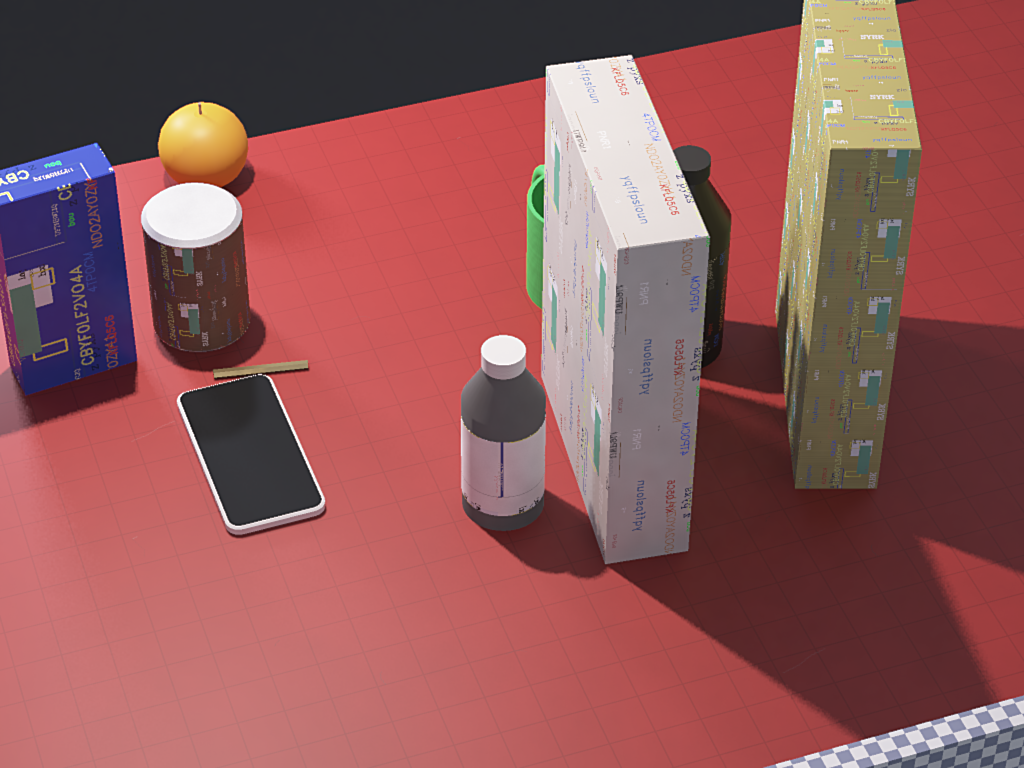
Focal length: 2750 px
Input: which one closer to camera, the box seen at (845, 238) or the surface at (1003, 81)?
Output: the box seen at (845, 238)
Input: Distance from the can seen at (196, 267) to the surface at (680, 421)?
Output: 0.40 metres
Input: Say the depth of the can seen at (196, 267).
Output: 2.01 metres
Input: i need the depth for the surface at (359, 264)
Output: 2.15 metres
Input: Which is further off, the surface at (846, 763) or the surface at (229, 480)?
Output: the surface at (229, 480)
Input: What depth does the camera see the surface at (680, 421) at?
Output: 1.83 metres
